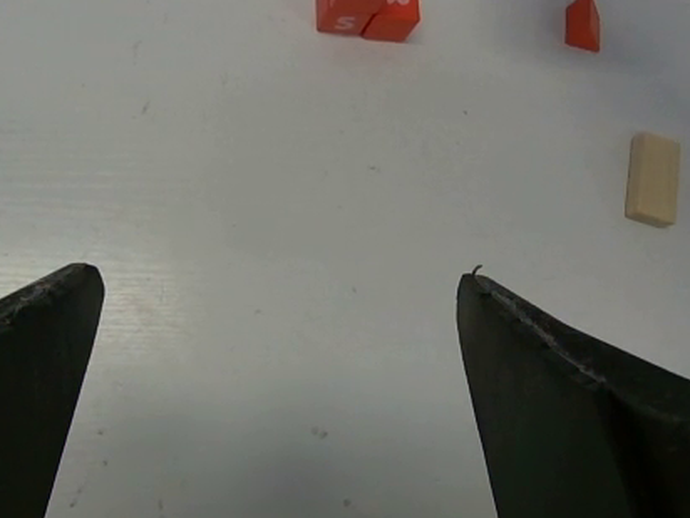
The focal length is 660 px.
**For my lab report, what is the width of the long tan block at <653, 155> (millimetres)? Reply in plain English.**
The width across the long tan block at <653, 155> works out to 35 mm.

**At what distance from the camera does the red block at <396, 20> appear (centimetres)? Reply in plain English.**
The red block at <396, 20> is at a depth of 40.5 cm.

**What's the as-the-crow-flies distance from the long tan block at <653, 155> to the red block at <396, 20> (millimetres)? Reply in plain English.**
The straight-line distance between the long tan block at <653, 155> and the red block at <396, 20> is 201 mm.

